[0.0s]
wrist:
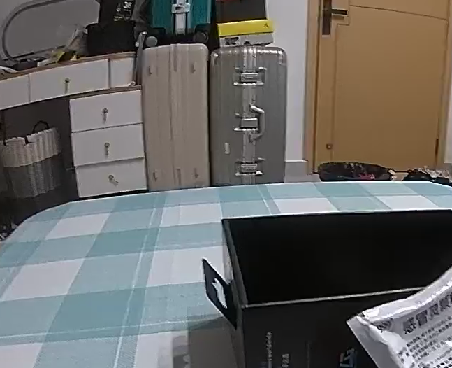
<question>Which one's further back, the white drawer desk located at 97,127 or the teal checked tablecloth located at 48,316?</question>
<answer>white drawer desk</answer>
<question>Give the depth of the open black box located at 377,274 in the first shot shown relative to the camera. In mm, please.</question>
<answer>303</answer>
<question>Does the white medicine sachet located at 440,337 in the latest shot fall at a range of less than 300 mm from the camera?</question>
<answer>Yes</answer>
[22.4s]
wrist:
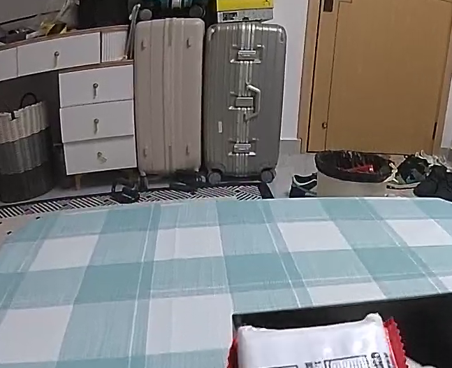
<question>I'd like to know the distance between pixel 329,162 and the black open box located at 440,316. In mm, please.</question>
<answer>1149</answer>
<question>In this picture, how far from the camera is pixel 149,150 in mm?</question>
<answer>1964</answer>
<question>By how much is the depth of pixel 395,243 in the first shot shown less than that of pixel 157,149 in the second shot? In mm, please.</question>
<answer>1665</answer>
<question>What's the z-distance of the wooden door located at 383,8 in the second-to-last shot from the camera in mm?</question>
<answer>2344</answer>
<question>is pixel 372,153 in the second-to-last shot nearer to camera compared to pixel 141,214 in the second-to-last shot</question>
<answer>No</answer>
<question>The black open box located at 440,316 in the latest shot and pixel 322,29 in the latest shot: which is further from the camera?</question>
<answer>pixel 322,29 in the latest shot</answer>
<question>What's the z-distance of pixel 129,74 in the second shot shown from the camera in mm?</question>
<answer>1844</answer>
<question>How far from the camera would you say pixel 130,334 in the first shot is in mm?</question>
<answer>293</answer>
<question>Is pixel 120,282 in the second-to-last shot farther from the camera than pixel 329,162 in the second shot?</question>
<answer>No</answer>
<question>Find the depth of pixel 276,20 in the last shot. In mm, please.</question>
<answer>2256</answer>
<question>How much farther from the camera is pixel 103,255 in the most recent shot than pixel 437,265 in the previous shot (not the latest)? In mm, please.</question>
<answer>172</answer>
